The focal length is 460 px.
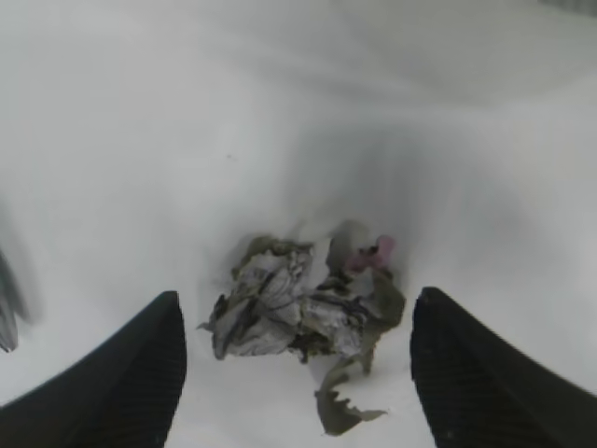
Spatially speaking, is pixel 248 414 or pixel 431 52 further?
pixel 248 414

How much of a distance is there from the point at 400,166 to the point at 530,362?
2.24 inches

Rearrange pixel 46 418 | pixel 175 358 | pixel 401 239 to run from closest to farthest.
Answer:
pixel 46 418 → pixel 175 358 → pixel 401 239

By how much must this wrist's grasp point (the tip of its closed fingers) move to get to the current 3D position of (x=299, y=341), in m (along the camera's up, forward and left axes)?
(-0.013, 0.011, -0.001)

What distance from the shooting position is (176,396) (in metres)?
0.108

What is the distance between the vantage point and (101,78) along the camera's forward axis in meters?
0.117

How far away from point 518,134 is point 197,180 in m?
0.085

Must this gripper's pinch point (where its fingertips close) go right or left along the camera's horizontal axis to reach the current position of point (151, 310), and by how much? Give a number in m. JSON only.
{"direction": "left", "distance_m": 0.032}

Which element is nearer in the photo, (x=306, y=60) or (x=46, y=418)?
(x=46, y=418)

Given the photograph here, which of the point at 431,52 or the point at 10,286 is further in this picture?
the point at 10,286

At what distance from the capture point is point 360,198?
0.125 meters

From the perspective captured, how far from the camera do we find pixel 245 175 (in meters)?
0.124

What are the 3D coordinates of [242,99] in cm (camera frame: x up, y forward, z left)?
(2.8, 11.8, 1.5)

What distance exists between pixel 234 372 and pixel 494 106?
107 mm

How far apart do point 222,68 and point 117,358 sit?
0.234 feet

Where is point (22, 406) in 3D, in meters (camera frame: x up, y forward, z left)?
(-0.030, 0.069, 0.042)

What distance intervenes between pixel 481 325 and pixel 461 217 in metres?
0.040

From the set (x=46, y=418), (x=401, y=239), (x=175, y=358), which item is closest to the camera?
(x=46, y=418)

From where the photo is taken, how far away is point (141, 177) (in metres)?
0.124

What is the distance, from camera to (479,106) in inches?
4.60

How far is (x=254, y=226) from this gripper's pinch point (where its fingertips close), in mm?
24

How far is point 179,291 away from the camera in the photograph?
0.110 metres

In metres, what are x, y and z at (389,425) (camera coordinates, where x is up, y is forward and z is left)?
(-0.070, 0.147, -0.028)

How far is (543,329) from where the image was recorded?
136mm

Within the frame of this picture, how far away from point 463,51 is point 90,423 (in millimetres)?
109

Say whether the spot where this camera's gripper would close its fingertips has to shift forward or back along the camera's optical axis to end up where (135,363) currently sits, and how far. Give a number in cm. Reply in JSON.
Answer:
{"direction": "back", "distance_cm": 3.8}

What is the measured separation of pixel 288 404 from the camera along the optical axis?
14.6 cm
